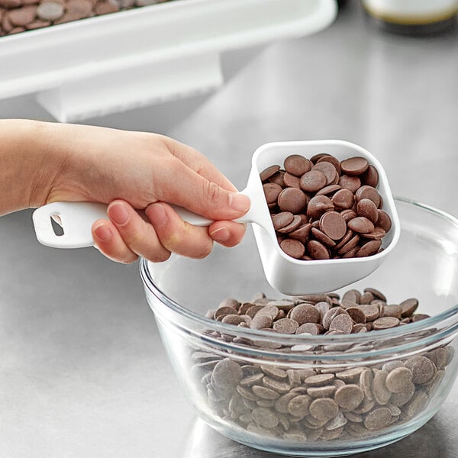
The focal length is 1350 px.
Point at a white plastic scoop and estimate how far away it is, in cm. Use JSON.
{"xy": [259, 213], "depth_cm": 69.5}
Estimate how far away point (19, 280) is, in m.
0.85
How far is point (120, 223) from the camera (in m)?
0.67
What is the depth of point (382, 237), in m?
0.71
